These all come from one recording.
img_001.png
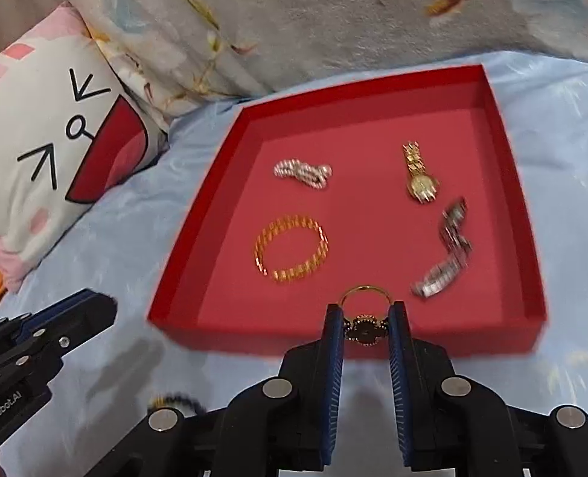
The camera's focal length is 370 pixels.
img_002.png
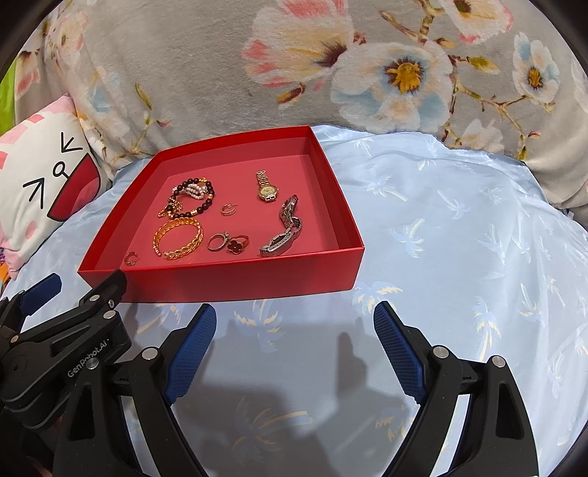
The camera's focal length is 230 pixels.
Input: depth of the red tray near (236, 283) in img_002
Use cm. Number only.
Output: 15.3
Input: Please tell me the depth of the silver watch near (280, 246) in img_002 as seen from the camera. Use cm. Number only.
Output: 19.7
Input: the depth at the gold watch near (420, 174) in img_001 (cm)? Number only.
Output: 27.6
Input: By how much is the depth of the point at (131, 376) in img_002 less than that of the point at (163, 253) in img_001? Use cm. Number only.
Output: 31.6
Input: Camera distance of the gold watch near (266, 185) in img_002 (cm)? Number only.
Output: 26.4
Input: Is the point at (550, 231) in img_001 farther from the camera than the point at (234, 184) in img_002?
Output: no
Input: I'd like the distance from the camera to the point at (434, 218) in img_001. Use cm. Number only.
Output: 25.7
